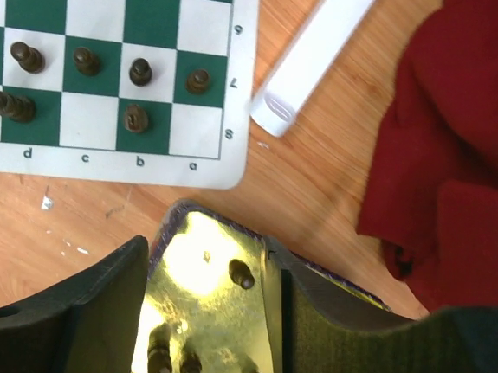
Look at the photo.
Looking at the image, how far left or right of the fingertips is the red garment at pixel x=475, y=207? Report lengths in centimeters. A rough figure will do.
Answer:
right 13 centimeters
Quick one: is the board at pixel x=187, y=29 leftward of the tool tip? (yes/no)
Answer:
yes
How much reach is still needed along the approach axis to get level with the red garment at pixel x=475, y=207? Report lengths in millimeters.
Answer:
28 millimeters
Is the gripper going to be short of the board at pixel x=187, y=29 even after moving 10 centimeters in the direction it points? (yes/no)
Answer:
yes
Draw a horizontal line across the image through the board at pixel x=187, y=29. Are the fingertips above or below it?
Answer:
below
